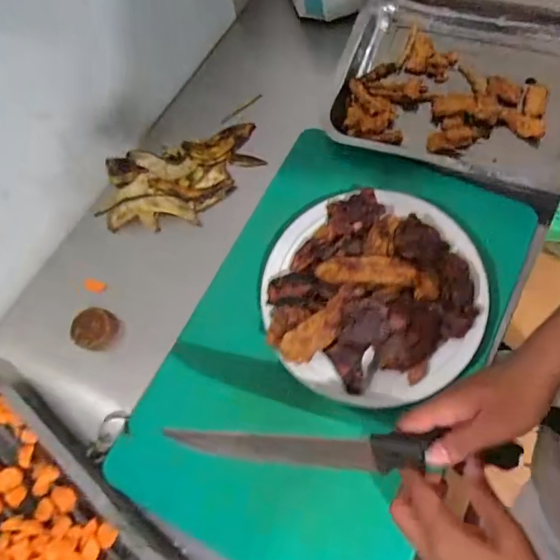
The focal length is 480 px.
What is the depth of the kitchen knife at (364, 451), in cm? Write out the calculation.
Opposite edges: (198, 451), (523, 454)
Physical span parallel to the image plane ~ 24.3 cm
Apparent span = sqrt((523 - 198)**2 + (454 - 451)**2) = 325 px
Depth = focal length * physical span / apparent span = 480 * 24.3 / 325 = 35.9 cm
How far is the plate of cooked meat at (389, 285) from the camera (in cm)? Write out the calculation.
Opposite edges: (260, 298), (490, 298)
Physical span parallel to the image plane ~ 22.8 cm
Apparent span = 490 - 260 = 230 px
Depth = focal length * physical span / apparent span = 480 * 22.8 / 230 = 47.6 cm
